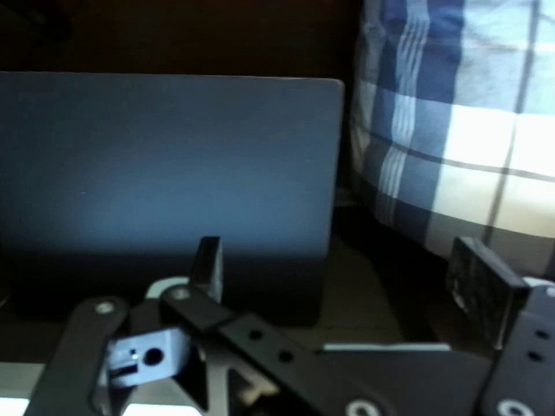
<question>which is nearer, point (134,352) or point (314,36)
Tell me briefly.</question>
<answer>Point (134,352), it seems.</answer>
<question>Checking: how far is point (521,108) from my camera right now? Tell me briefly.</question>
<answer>Roughly 0.537 m.</answer>
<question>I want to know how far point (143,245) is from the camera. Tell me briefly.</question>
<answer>Somewhere near 0.594 m.</answer>
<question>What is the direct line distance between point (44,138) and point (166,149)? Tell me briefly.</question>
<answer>Close to 0.155 m.</answer>
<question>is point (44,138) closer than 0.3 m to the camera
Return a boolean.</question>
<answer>false</answer>
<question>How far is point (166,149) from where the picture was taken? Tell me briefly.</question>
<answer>0.536 m.</answer>
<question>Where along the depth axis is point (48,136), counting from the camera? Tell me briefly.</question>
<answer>Around 0.524 m.</answer>
